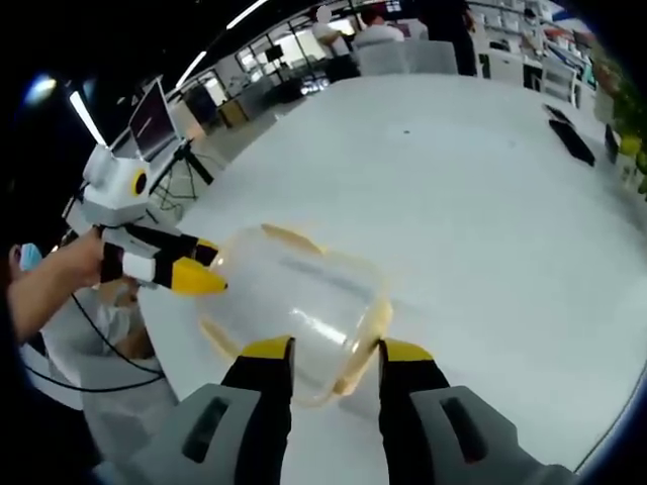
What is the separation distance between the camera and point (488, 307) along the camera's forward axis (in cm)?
15.4

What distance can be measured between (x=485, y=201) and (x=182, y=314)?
1.572ft

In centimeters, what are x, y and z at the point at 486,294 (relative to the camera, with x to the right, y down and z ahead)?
(14.6, 4.5, 16.1)

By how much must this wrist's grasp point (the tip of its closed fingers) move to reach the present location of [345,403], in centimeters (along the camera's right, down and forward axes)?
(0.1, 8.4, 2.5)

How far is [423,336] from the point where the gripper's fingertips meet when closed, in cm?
8.2

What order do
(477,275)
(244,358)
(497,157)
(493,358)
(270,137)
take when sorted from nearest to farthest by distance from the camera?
(244,358) < (493,358) < (477,275) < (497,157) < (270,137)

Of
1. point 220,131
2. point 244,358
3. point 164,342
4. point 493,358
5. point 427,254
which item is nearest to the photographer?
point 244,358

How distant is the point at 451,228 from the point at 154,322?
1.738 ft

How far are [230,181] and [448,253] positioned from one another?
1.660 feet

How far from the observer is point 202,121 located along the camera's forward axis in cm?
401.4

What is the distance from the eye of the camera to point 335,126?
1.507 feet

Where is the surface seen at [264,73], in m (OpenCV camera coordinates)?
(-1.554, -3.999, 3.567)

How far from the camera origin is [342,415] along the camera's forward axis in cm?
14.6

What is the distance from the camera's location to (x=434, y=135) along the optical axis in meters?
0.320

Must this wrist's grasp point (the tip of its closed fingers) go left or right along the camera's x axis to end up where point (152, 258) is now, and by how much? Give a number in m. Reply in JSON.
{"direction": "left", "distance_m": 0.158}

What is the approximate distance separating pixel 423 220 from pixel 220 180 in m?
0.536

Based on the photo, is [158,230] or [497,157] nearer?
[158,230]

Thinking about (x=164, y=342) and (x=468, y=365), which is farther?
(x=164, y=342)

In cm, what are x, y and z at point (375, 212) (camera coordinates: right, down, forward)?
(5.5, -4.2, 26.2)

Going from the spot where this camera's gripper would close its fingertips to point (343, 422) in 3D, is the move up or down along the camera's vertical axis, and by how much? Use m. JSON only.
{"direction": "down", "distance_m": 0.100}

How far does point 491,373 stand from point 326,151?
0.432 m

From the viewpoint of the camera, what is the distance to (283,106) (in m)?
3.577

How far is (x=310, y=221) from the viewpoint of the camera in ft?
0.961

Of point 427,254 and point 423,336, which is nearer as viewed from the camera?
point 423,336

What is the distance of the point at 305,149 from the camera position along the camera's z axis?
433 millimetres

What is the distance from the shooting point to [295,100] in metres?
3.597

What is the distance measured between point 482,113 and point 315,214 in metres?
0.445
